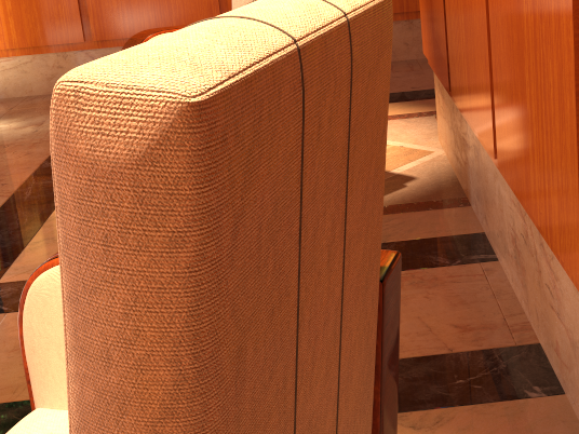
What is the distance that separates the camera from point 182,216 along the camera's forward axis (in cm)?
66

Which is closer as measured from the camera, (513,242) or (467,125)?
(513,242)

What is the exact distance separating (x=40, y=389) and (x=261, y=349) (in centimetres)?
76

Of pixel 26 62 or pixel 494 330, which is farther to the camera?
pixel 26 62

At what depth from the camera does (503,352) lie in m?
2.19

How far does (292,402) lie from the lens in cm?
92

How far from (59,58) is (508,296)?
3936 millimetres

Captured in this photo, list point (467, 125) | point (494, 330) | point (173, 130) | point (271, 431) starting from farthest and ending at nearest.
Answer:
point (467, 125) → point (494, 330) → point (271, 431) → point (173, 130)

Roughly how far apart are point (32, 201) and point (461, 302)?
1919mm

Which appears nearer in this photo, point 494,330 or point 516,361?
point 516,361

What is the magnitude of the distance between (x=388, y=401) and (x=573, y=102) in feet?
1.85

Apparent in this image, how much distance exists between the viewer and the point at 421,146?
3.86m

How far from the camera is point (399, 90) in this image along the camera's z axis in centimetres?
489

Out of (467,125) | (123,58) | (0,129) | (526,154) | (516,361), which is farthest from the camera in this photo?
(0,129)

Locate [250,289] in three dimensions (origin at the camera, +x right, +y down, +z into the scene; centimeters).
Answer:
(-3, 6, 76)

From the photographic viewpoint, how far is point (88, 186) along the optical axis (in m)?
0.67

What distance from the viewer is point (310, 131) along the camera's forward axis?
85 cm

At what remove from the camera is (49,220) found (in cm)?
349

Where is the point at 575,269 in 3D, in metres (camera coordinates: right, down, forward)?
(0.49, 0.09, 1.62)

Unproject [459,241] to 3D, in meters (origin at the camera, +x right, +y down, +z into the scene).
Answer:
(0.51, 0.07, 2.85)

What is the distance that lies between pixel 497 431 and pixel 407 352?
0.39 m

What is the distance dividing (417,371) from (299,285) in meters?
1.34

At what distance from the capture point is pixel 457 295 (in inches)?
98.5
